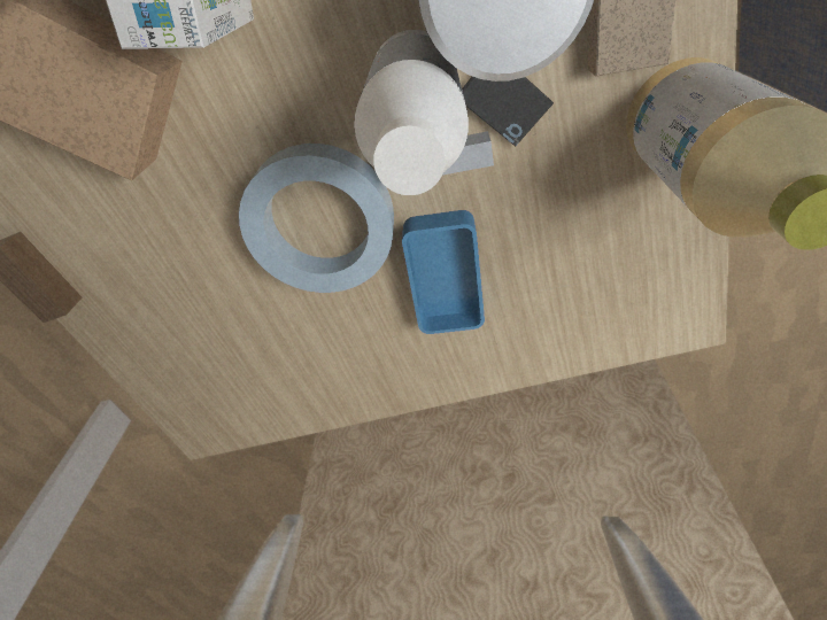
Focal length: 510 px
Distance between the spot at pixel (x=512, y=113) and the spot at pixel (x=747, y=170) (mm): 148
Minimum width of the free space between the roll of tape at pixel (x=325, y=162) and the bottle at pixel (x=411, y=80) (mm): 38
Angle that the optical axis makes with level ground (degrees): 53
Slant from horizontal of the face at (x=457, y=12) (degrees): 0
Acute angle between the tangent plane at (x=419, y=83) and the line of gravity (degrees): 27
